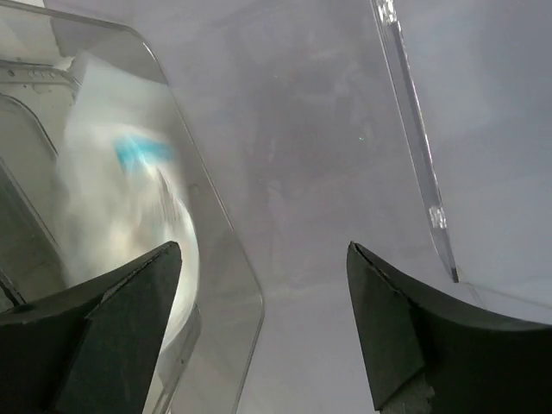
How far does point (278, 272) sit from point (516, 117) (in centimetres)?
20.2

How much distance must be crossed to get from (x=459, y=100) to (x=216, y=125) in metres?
0.17

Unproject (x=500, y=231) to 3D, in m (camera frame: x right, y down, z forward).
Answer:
(0.162, 0.014, 0.242)

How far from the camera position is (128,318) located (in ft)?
0.33

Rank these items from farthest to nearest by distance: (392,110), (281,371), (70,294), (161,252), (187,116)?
1. (281,371)
2. (187,116)
3. (392,110)
4. (161,252)
5. (70,294)

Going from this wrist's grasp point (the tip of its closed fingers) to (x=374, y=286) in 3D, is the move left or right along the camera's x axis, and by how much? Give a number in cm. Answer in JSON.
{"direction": "right", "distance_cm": 3.8}

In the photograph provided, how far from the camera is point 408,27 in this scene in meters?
0.20

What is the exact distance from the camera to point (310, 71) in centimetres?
22.0

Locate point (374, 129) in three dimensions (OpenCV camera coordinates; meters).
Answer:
(0.067, -0.056, 0.230)

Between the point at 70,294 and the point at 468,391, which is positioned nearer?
the point at 468,391

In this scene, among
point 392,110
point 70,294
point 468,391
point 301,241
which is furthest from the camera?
point 301,241

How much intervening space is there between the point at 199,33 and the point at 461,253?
0.24 m

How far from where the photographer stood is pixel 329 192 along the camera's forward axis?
0.834 ft

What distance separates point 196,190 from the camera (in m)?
0.27

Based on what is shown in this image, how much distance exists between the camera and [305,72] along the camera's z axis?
0.22 m

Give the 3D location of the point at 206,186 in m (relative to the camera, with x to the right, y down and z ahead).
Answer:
(-0.056, -0.020, 0.272)

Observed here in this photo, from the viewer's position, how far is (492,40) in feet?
0.64

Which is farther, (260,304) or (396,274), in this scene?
(260,304)

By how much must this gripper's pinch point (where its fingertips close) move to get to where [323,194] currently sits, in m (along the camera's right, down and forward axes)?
(0.042, -0.030, 0.106)

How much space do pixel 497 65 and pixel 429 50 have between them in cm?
4.1

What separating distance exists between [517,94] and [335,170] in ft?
0.40

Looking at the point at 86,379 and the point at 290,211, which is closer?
the point at 86,379

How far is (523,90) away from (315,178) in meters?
0.14

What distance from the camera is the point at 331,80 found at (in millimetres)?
221

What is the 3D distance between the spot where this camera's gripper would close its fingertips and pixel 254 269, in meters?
0.15

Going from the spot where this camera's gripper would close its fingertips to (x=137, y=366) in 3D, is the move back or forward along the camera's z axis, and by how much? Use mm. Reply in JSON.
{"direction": "back", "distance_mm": 43}

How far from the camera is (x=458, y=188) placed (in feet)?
0.77
